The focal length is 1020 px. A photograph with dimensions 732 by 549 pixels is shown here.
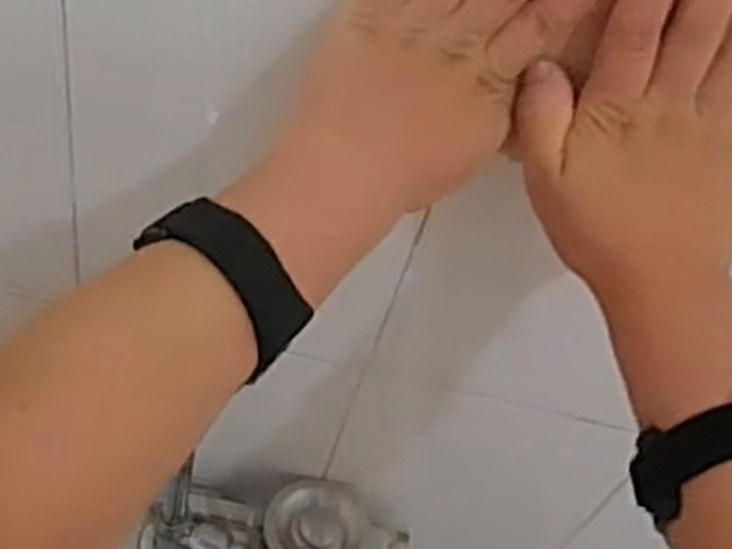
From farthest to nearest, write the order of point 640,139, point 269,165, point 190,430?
point 640,139, point 269,165, point 190,430

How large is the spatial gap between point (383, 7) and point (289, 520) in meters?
0.476

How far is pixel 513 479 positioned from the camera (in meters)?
1.514

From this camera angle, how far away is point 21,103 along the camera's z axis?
575mm

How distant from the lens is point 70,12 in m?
0.481

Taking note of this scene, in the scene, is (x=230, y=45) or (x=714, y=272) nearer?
(x=714, y=272)

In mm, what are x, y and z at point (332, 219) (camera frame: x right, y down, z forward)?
(-14, -22, 407)

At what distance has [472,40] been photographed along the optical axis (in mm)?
439

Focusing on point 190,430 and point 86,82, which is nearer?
point 190,430

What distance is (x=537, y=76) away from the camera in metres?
0.466

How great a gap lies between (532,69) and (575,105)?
0.084 feet

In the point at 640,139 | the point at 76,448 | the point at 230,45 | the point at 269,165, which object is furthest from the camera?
the point at 230,45

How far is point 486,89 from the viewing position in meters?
0.452

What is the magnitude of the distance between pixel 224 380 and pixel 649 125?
0.217 metres

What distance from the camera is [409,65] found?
17.12 inches

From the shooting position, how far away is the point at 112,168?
1.847ft

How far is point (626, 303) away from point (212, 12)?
0.234m

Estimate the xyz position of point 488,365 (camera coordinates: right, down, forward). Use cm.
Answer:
(17.2, 13.2, 153.1)

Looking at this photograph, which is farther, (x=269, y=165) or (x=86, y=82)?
(x=86, y=82)

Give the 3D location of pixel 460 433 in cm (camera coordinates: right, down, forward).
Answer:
(13.4, 23.3, 153.4)

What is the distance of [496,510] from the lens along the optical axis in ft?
4.961

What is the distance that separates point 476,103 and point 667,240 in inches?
3.79

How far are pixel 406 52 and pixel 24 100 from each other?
0.830ft
